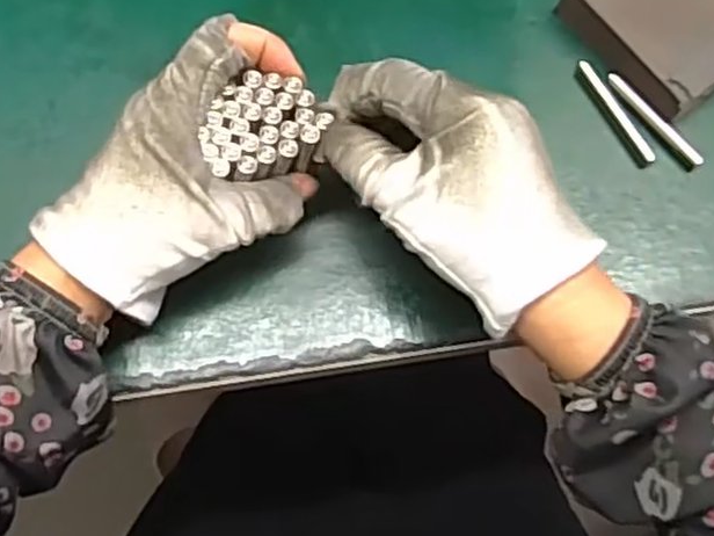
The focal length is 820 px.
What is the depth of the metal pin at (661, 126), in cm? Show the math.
Edge pixels: (608, 76), (700, 167)
Physical size ≈ 6.1 cm
Apparent size = √((700 - 608)² + (167 - 76)²) = 129 px
Depth = focal length × physical size / apparent size = 820 × 6.1 / 129 = 38.8 cm
